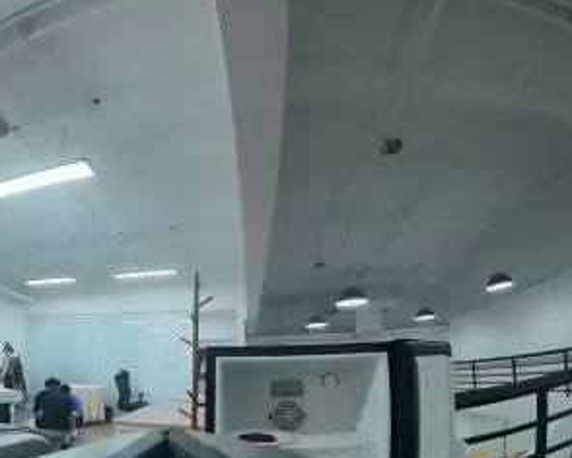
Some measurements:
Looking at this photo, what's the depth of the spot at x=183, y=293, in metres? 5.180
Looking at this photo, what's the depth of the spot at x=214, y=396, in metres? 0.521
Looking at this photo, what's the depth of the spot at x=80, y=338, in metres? 4.243
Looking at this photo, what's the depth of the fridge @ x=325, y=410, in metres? 0.726
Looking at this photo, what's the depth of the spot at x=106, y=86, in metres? 2.226
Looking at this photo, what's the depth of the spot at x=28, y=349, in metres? 3.821
